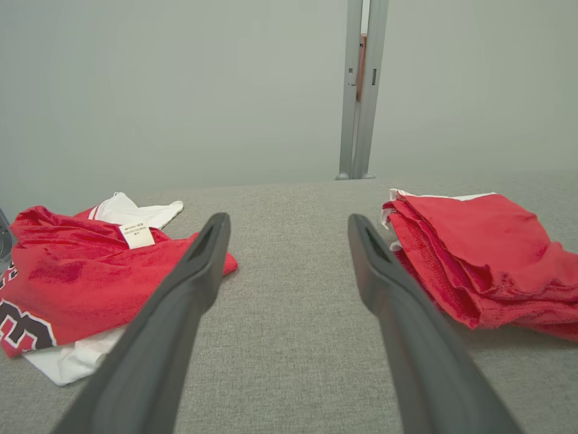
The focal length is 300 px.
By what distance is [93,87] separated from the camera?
0.644 meters

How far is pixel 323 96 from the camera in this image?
682 millimetres

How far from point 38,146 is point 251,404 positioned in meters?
0.854

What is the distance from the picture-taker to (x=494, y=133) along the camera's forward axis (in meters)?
0.737

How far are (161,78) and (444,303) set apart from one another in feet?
2.294

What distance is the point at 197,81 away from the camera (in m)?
0.652

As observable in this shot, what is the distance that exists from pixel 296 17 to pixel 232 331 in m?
0.626

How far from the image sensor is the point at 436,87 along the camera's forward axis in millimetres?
673

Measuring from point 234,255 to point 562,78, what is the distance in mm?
866

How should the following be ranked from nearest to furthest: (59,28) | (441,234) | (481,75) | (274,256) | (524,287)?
(524,287)
(441,234)
(274,256)
(59,28)
(481,75)

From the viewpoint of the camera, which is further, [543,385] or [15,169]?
[15,169]

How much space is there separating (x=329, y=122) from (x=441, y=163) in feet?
1.051

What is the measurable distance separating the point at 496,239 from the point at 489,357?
9.6cm

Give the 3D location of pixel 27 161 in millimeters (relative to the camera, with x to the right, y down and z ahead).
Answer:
(-685, -146, 726)

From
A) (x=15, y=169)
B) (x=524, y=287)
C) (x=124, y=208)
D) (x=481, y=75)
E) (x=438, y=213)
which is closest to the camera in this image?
(x=524, y=287)

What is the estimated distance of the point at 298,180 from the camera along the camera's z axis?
798 millimetres

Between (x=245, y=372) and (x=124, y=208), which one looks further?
(x=124, y=208)

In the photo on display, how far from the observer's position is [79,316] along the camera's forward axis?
0.730 ft

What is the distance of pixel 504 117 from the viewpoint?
0.716 m

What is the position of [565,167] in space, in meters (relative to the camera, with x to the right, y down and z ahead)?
(0.757, -0.136, 0.794)

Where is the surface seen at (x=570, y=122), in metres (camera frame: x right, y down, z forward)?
(0.711, -0.239, 0.726)

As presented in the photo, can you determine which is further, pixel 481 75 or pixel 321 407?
pixel 481 75

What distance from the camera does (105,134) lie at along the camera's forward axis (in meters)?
0.703
